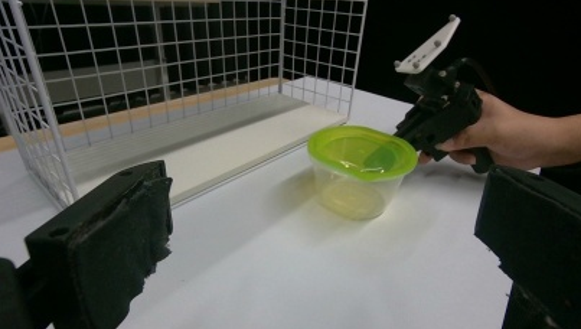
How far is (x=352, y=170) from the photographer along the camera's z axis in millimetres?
266

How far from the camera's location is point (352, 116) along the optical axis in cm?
54.6

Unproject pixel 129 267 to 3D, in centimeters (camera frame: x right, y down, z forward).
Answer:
(-3.7, 2.4, 7.2)

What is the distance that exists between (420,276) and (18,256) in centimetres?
30.9

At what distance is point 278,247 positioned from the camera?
0.865 feet

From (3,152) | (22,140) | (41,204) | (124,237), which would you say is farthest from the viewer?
(3,152)

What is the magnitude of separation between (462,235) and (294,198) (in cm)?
16.4

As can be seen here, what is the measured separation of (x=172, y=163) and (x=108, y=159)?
68 mm

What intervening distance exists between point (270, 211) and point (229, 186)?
0.06 m

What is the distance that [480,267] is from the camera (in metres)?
0.26

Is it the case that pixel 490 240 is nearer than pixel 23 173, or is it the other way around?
pixel 490 240

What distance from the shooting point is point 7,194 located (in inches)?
11.80

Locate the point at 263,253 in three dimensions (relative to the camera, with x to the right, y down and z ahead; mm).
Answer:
(-22, 73, 257)

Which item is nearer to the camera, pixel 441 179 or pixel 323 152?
pixel 323 152

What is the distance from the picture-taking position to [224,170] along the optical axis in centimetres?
33.7

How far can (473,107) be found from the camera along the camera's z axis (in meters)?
0.32

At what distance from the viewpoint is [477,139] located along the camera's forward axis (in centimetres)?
32.6
